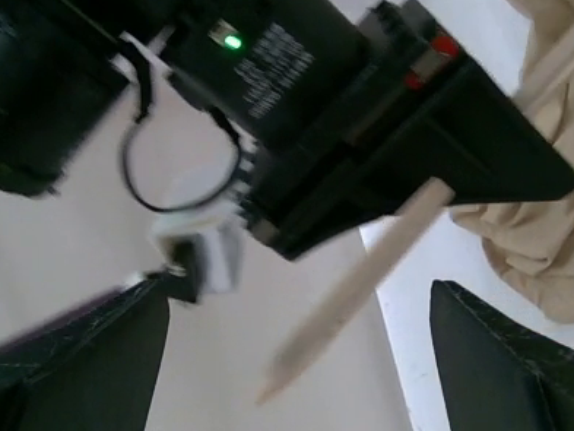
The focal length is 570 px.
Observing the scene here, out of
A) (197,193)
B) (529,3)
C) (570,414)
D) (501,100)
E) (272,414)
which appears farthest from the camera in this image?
(272,414)

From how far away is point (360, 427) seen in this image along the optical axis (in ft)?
2.36

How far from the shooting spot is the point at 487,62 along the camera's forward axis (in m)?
0.48

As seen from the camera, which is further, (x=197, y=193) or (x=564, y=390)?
(x=197, y=193)

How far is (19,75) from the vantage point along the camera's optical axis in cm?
18.1

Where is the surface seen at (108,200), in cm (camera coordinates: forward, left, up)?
(70.3, 21.5, 1.7)

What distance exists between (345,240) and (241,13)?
0.61m

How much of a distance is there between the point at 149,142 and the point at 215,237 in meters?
0.52

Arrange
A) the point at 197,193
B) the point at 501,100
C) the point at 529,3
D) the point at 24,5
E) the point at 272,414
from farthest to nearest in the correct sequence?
the point at 272,414, the point at 529,3, the point at 197,193, the point at 501,100, the point at 24,5

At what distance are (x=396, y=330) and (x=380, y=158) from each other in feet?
1.79

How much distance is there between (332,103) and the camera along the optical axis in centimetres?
19.2

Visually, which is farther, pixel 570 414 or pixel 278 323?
pixel 278 323

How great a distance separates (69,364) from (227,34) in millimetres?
125

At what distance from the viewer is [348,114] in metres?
0.19

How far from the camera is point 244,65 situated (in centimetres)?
19.1

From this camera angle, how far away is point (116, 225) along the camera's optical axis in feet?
2.29

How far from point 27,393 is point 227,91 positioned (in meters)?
0.14

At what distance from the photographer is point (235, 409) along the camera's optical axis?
68.4 centimetres

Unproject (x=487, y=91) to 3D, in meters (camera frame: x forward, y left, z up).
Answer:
(0.194, -0.069, 0.043)

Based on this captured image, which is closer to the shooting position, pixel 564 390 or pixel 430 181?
pixel 564 390

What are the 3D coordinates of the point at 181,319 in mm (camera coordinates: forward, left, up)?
(692, 126, -125)

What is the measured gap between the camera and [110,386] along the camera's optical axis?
0.11 m
